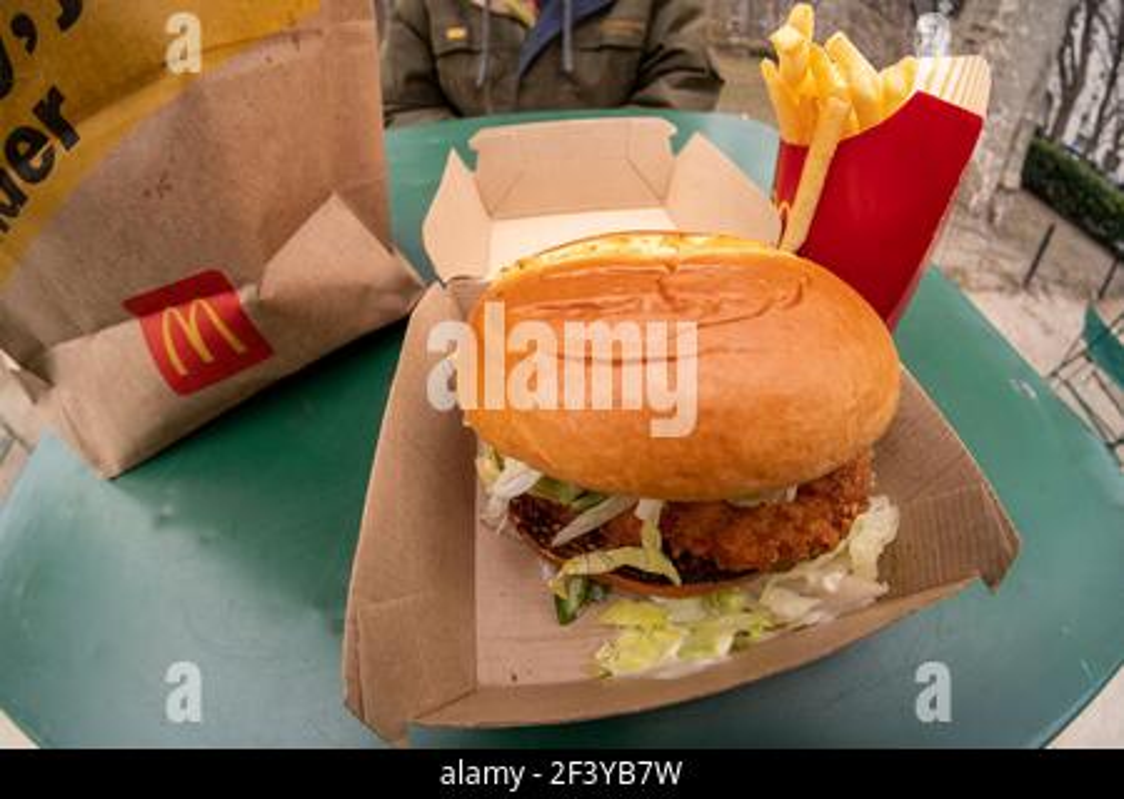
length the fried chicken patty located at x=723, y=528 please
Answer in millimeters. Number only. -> 96
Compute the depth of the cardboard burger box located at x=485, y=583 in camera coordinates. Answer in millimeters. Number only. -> 268
